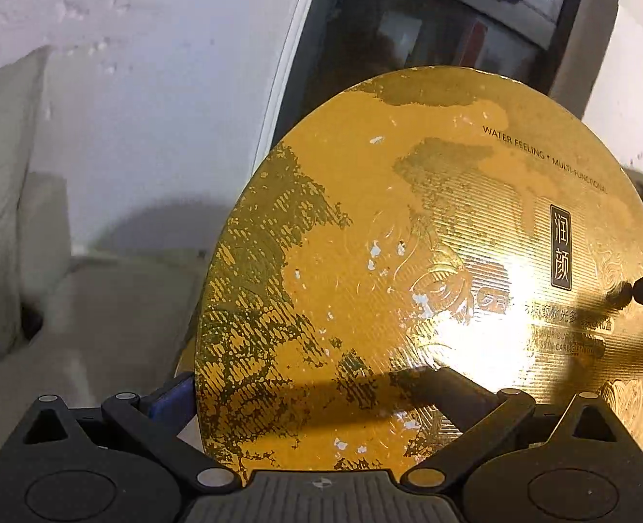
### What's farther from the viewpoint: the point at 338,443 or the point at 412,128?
The point at 412,128.

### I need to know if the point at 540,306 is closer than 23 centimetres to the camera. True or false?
True.

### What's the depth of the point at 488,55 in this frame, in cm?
Approx. 57.2 centimetres.

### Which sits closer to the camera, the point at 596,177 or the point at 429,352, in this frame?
The point at 429,352.

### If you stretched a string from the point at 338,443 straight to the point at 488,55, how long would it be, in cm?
Approx. 73.5 centimetres.

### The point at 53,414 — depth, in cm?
Approx. 6.9 centimetres.

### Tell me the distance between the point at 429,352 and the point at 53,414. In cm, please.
Approx. 13.0 centimetres.

